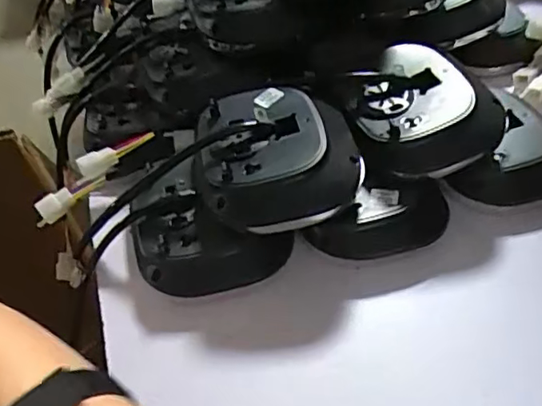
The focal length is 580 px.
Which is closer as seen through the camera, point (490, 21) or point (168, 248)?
point (168, 248)

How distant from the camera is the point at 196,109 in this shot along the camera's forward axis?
1.565 ft

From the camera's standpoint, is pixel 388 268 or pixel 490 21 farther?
pixel 490 21

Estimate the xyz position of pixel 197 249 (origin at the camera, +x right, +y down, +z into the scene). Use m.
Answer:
(-0.051, 0.032, 0.397)

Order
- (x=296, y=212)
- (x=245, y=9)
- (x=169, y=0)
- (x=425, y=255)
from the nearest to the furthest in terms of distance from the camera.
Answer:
(x=296, y=212), (x=425, y=255), (x=245, y=9), (x=169, y=0)

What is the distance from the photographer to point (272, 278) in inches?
15.72

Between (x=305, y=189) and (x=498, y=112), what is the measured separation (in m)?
0.18

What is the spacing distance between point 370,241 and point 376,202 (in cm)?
2.9

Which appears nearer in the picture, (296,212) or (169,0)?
(296,212)

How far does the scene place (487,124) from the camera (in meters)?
0.44

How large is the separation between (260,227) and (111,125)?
191 mm

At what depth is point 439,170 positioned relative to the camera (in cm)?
42.3

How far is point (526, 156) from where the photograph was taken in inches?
18.01

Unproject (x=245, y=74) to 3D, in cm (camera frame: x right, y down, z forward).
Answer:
(-2.2, -11.0, 49.4)

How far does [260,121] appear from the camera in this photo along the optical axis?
41.2cm

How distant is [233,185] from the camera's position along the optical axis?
380mm

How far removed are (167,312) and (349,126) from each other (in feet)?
0.64

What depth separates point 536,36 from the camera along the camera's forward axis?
58.1 cm

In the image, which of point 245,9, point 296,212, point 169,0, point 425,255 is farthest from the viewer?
point 169,0

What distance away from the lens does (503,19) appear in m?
0.57

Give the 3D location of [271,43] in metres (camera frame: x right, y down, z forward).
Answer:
(0.000, -0.134, 0.482)

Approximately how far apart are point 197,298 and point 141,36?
0.890 feet

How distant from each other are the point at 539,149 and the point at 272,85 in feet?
0.71
